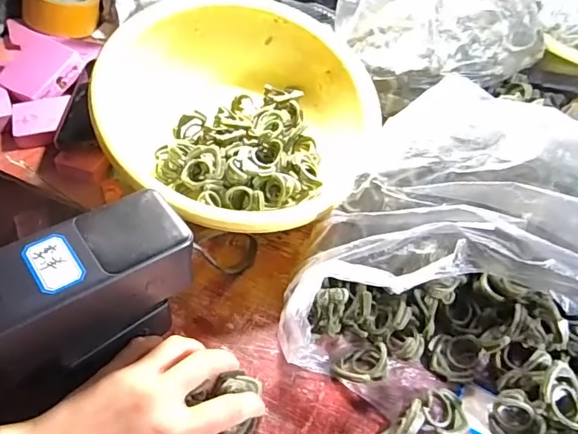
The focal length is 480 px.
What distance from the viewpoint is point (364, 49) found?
19.04 inches

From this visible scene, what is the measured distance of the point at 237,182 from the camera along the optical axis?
39.9 cm

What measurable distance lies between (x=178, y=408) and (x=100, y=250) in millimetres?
97

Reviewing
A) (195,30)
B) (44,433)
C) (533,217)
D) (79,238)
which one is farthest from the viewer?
(195,30)

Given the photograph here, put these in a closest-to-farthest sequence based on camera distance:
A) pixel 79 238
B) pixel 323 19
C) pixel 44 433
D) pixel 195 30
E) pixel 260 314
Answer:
pixel 44 433 < pixel 79 238 < pixel 260 314 < pixel 195 30 < pixel 323 19

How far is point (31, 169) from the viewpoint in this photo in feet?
1.515

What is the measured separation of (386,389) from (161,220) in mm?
193

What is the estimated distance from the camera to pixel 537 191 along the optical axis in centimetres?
32.1

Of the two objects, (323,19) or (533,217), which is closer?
(533,217)

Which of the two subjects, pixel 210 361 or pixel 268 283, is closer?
pixel 210 361

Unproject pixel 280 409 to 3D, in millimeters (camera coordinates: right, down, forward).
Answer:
(-7, 129, 315)

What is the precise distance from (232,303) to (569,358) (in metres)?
0.233

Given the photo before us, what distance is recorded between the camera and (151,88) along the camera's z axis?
1.321ft

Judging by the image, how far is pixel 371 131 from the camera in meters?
0.405

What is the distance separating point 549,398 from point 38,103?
1.720ft

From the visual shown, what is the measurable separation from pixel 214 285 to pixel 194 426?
144mm

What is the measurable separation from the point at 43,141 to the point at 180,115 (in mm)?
179

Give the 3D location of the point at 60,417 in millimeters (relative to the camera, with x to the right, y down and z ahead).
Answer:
(-120, 105, 234)

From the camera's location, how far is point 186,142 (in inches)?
16.47

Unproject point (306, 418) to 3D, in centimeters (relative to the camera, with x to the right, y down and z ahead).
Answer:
(1.0, 13.3, 31.3)

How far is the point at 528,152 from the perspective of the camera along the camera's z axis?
0.337 m

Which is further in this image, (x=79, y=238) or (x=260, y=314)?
(x=260, y=314)

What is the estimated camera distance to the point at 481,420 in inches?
13.12
